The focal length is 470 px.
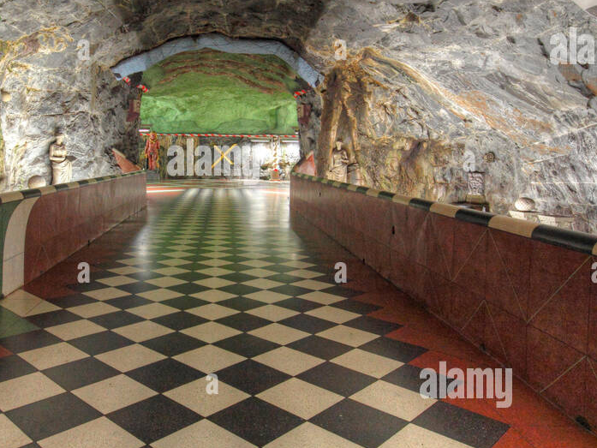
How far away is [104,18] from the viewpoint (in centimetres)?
983

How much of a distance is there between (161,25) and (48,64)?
3.07 m

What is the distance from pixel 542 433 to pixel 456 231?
157 centimetres

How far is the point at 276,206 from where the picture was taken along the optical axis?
43.0ft

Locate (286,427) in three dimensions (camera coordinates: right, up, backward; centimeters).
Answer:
(-8, -91, -219)

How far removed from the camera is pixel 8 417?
2004 millimetres

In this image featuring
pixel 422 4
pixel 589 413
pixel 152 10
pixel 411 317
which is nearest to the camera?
pixel 589 413

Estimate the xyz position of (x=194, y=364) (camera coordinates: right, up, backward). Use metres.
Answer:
(-0.63, -0.83, -2.78)

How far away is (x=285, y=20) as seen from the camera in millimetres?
11358

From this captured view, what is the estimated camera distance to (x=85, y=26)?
32.2 feet

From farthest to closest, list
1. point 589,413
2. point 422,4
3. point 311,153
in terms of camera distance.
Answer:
point 311,153, point 422,4, point 589,413

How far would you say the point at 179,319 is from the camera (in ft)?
11.7

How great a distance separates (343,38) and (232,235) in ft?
18.3

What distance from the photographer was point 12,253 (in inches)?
151

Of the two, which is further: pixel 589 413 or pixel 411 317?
pixel 411 317

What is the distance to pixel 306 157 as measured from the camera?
19.0 meters

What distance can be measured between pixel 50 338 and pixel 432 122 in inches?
395

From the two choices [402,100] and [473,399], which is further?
[402,100]

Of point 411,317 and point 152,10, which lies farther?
point 152,10

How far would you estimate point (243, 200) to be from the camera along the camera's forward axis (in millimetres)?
14325

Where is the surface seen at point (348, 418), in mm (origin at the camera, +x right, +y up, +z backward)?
(203, -897, -2321)

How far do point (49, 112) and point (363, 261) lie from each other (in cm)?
987

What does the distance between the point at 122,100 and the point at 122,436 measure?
15146 millimetres
